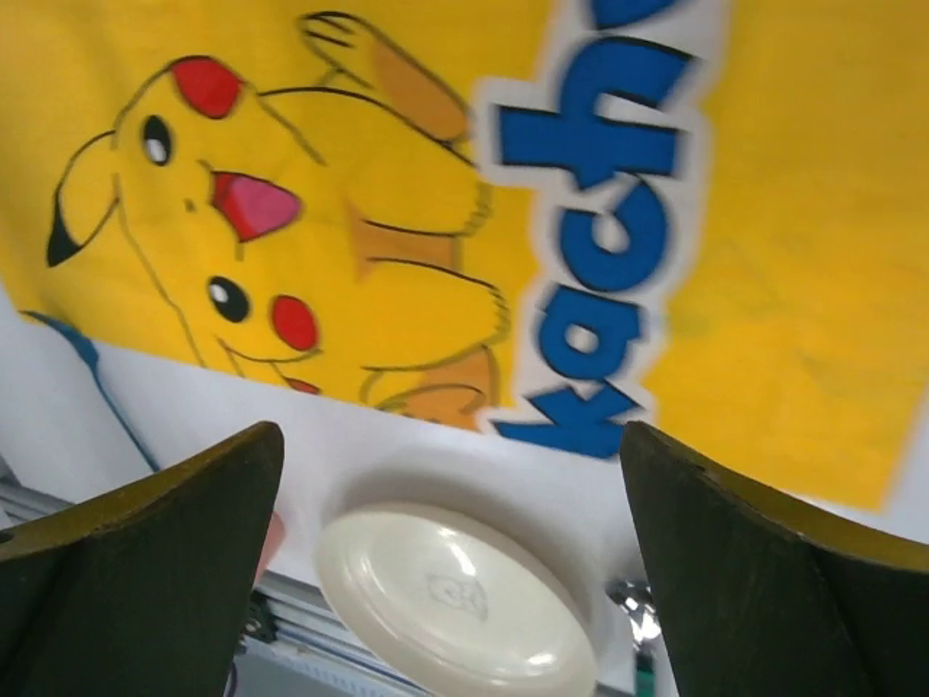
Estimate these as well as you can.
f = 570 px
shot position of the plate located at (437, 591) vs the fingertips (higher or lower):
lower
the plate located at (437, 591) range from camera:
0.397 m
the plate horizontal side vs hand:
left
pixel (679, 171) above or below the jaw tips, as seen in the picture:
above
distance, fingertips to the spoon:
0.216 m
